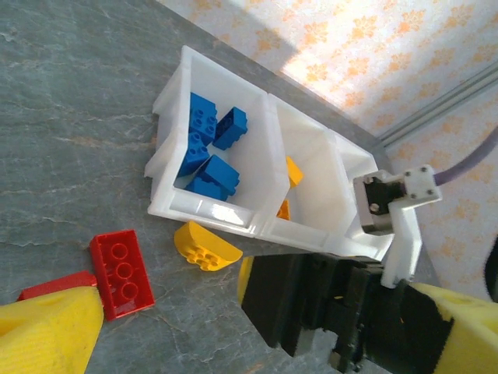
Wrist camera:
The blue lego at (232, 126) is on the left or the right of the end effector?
left
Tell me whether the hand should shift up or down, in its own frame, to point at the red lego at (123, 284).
down
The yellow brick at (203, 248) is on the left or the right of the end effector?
left
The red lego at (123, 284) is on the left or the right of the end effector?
left
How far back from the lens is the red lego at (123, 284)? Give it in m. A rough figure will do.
0.23 m
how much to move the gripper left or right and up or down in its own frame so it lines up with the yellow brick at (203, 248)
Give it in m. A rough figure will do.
left by 0.04 m / down by 0.10 m
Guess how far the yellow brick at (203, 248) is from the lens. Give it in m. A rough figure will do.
0.28 m
